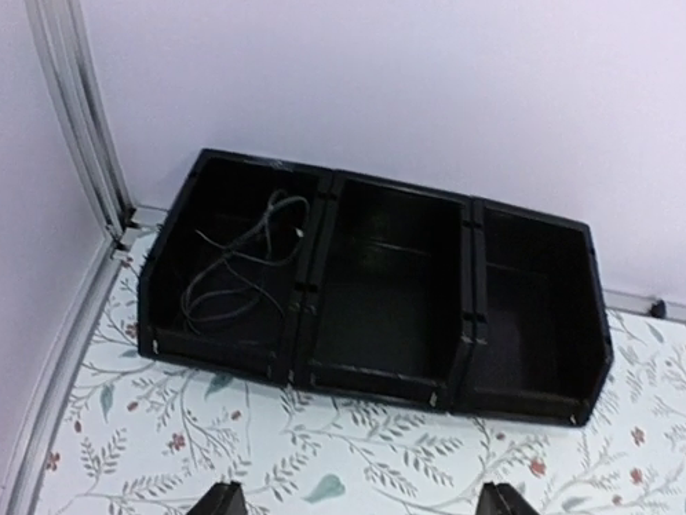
Q: Estimate depth: the black bin at 531,401. Report lengths in cm. Round it. Answer in JSON.
A: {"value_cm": 33}
Q: Estimate depth: the spot at pixel 35,347. Report lengths in cm. Round it. Answer in JSON.
A: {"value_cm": 35}
Q: Estimate depth: the spot at pixel 336,514. Report lengths in cm. Round it. Answer in JSON.
A: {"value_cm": 30}
Q: Estimate depth: the spot at pixel 17,223. Report lengths in cm. Round it. Answer in JSON.
A: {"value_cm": 32}
